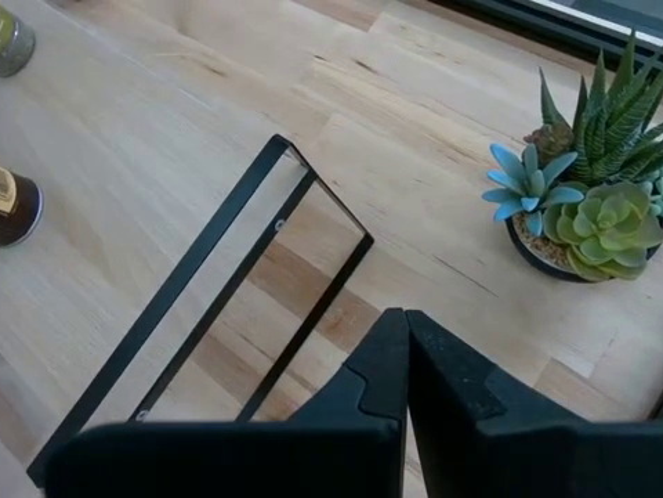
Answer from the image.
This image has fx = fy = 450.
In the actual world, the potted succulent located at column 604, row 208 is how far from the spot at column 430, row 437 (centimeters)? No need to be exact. 24
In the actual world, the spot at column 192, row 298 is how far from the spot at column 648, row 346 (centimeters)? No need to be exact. 31
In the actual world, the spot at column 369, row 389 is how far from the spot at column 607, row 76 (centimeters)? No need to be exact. 41
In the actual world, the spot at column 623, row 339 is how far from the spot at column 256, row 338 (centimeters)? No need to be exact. 29
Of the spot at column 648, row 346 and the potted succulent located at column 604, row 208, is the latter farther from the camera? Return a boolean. False
